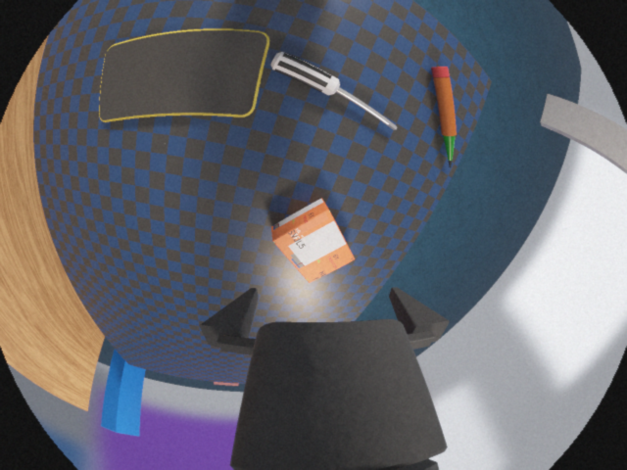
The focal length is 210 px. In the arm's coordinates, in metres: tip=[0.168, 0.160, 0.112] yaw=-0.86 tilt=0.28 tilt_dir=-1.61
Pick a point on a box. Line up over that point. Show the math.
Box: pixel (312, 241)
Spot straight below the gripper: (304, 231)
Offset right in the image ≈ 0.007 m
Offset up in the image ≈ -0.013 m
Image right, in the arm's axes = (cos(yaw), sin(yaw)) = (cos(-0.86), sin(-0.86)) = (0.652, -0.758)
Image up, in the arm's axes = (-sin(yaw), cos(yaw)) = (0.758, 0.652)
Move = offset right × image right + offset up × image up = 0.007 × (0.652, -0.758) + (-0.013) × (0.758, 0.652) = (-0.005, -0.014) m
Target = tip + move = (0.168, 0.160) + (-0.005, -0.014) = (0.163, 0.146) m
Distance to move = √((-0.005)² + (-0.014)²) = 0.015 m
Lined up before moving (within 0.02 m)? 0.015 < 0.02, so yes
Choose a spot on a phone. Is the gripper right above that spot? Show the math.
Phone: pixel (183, 74)
Spot straight below the gripper: (304, 231)
Offset right in the image ≈ -0.095 m
Offset up in the image ≈ 0.152 m
Image right, in the arm's axes = (cos(yaw), sin(yaw)) = (cos(-0.86), sin(-0.86)) = (0.652, -0.758)
Image up, in the arm's axes = (-sin(yaw), cos(yaw)) = (0.758, 0.652)
Move = offset right × image right + offset up × image up = -0.095 × (0.652, -0.758) + 0.152 × (0.758, 0.652) = (0.053, 0.171) m
Target = tip + move = (0.168, 0.160) + (0.053, 0.171) = (0.221, 0.331) m
Distance to move = √(0.053² + 0.171²) = 0.179 m
Lined up (within 0.02 m)? 0.179 ≥ 0.02, so no
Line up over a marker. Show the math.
Marker: pixel (445, 108)
Spot straight below the gripper: (304, 231)
Offset right in the image ≈ 0.151 m
Offset up in the image ≈ 0.130 m
Image right, in the arm's axes = (cos(yaw), sin(yaw)) = (cos(-0.86), sin(-0.86)) = (0.652, -0.758)
Image up, in the arm's axes = (-sin(yaw), cos(yaw)) = (0.758, 0.652)
Move = offset right × image right + offset up × image up = 0.151 × (0.652, -0.758) + 0.130 × (0.758, 0.652) = (0.197, -0.030) m
Target = tip + move = (0.168, 0.160) + (0.197, -0.030) = (0.365, 0.130) m
Distance to move = √(0.197² + (-0.030)²) = 0.199 m
Lined up before moving (within 0.02 m)? 0.199 ≥ 0.02, so no
